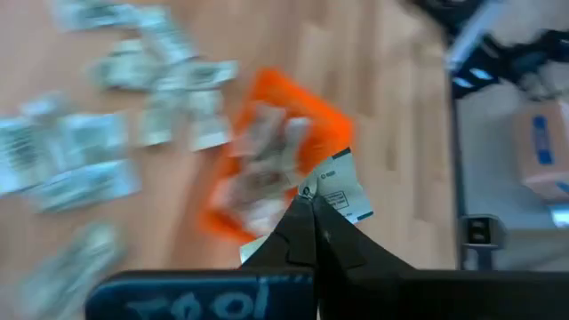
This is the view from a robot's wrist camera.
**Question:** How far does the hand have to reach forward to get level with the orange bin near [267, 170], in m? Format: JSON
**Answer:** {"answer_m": 0.165}

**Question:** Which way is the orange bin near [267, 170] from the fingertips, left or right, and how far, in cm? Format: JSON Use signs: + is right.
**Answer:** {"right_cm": -3.0}

